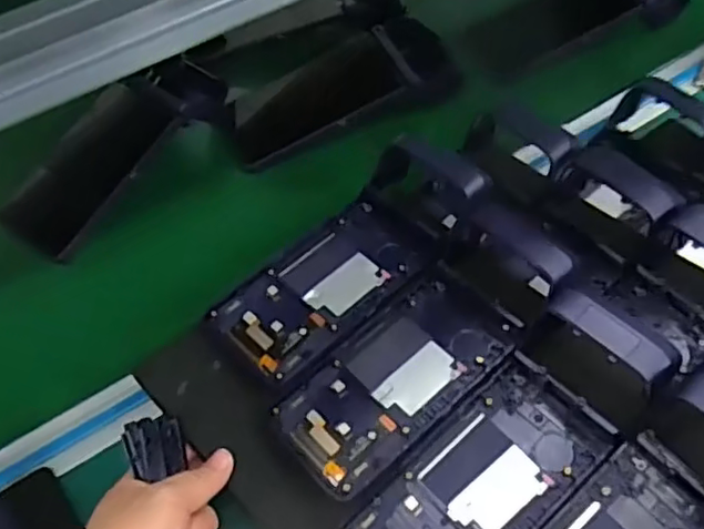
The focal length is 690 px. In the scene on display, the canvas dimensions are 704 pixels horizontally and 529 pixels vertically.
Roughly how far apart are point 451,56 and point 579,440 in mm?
412

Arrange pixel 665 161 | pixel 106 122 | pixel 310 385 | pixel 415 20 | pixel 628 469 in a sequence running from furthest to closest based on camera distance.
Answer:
pixel 106 122 > pixel 415 20 > pixel 665 161 > pixel 310 385 > pixel 628 469

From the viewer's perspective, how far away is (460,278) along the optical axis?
19.05 inches

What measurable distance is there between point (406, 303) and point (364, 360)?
0.05m

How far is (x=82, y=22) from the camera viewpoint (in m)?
0.43

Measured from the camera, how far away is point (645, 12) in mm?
701

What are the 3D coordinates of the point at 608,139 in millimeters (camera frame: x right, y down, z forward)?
(228, -112, 610)

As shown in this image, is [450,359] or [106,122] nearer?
[450,359]

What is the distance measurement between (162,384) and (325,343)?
109 millimetres

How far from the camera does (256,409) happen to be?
17.26 inches

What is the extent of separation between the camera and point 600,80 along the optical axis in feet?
2.32

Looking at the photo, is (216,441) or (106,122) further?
(106,122)

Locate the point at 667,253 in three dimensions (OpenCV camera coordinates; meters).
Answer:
(0.234, -0.008, 0.508)

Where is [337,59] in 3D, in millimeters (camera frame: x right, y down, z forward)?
(-15, -207, 691)

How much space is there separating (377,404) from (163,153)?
1.092 ft

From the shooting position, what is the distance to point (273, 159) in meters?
0.62

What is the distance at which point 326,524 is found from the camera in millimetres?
407

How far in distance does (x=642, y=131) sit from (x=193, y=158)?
1.352 ft

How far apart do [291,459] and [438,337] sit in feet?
0.42

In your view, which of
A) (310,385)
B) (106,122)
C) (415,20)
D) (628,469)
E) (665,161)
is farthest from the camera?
(106,122)

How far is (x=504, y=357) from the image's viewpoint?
450 millimetres

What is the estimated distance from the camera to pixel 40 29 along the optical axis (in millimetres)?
410

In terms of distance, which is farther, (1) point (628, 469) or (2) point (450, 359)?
(2) point (450, 359)
